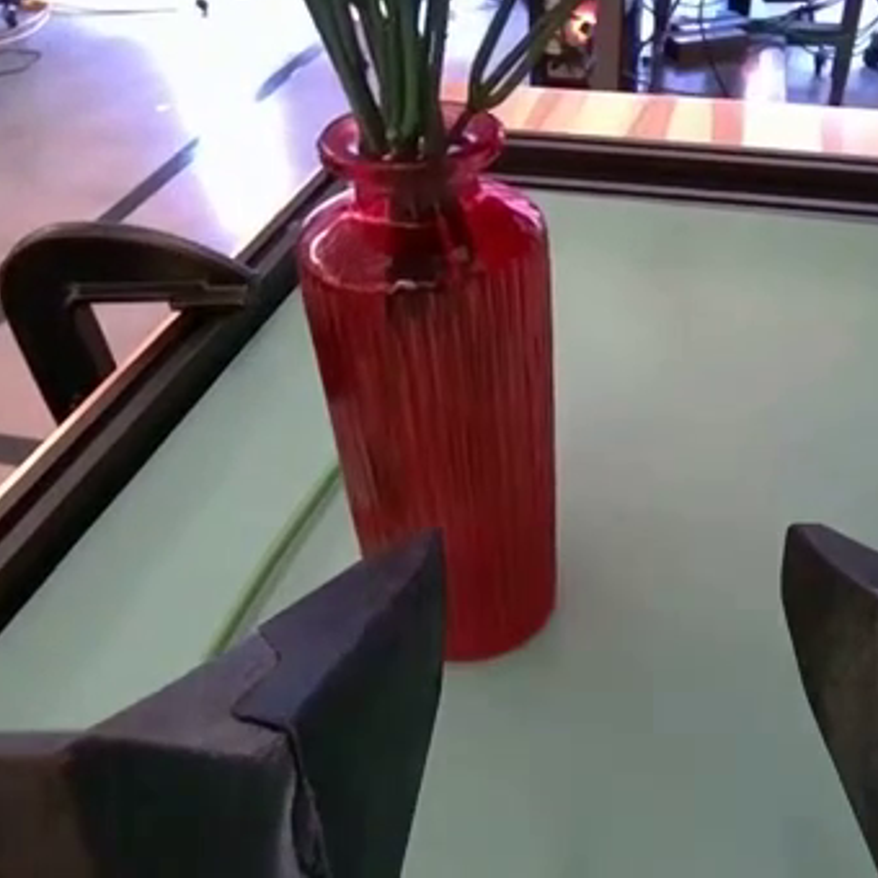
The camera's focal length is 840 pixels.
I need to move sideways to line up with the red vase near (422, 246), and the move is 0.032 metres left.
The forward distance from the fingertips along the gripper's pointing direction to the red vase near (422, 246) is 0.060 metres.
